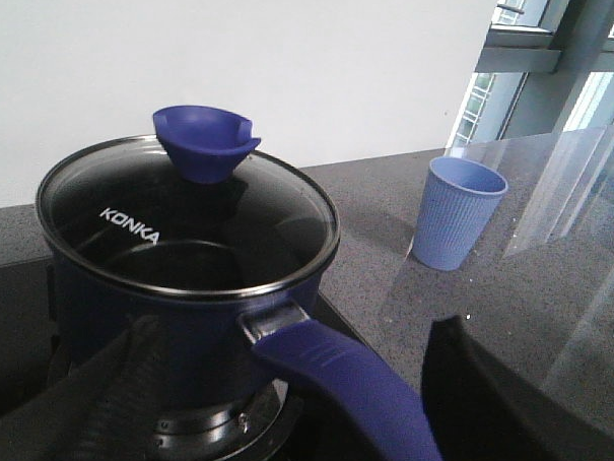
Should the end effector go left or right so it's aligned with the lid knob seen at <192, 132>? Relative to my fingers, the lid knob seen at <192, 132> is on my left.
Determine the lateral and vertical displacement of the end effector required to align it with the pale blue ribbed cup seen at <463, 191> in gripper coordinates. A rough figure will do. Aligning the claw with the pale blue ribbed cup seen at <463, 191> in the gripper's frame takes 16 centimetres right and 8 centimetres down.
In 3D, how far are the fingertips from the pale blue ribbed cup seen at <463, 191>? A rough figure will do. The straight-line distance between the gripper tips and the pale blue ribbed cup seen at <463, 191> is 40 centimetres.
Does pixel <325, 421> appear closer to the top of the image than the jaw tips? No.
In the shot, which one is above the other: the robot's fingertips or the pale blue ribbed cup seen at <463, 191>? The pale blue ribbed cup seen at <463, 191> appears above the robot's fingertips in the shot.
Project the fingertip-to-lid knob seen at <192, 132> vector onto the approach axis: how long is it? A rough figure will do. Ignoring sideways offset, the lid knob seen at <192, 132> is ahead of the fingertips along the gripper's pointing direction by 18 centimetres.
